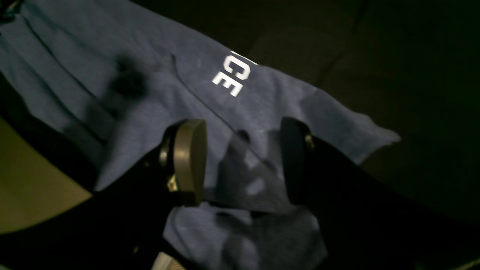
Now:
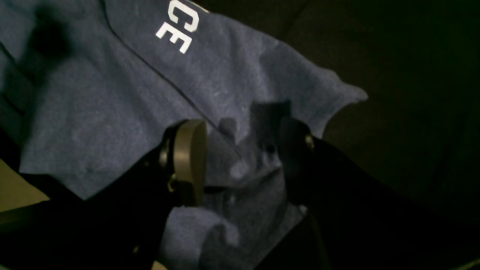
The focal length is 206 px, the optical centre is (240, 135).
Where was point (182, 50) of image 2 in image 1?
[233, 94]
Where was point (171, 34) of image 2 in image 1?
[225, 81]
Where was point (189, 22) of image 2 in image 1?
[241, 72]
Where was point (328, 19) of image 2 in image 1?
[355, 63]
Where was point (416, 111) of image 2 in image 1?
[446, 148]
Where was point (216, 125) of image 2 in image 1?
[261, 158]
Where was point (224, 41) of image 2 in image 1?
[269, 87]
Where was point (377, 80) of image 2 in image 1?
[405, 117]
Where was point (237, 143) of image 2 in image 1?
[279, 175]
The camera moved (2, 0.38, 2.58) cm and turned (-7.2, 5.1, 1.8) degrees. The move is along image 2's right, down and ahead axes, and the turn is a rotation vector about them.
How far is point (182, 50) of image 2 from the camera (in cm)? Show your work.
Match in image 1: (233, 94)
Lens distortion: small
Without the rotation = (233, 94) rotated by (7.2, -5.1, -1.8) degrees = (212, 66)
Disparity in x = 212 − 182 = 30 px
Pixels from centre = 212 − 240 = -28 px
Depth = (focal length × move right − pixels from centre × move ahead) ÷ disparity = (206 × 2 − (-28) × 2.58) ÷ 30 = (412 − (-72.24)) ÷ 30 = 484.24 ÷ 30 = 16.1 cm
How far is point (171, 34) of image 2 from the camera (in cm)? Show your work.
Match in image 1: (225, 81)
Lens distortion: small
Without the rotation = (225, 81) rotated by (7.2, -5.1, -1.8) degrees = (203, 52)
Disparity in x = 203 − 171 = 32 px
Pixels from centre = 203 − 240 = -37 px
Depth = (focal length × move right − pixels from centre × move ahead) ÷ disparity = (206 × 2 − (-37) × 2.58) ÷ 32 = (412 − (-95.46)) ÷ 32 = 507.46 ÷ 32 = 15.9 cm
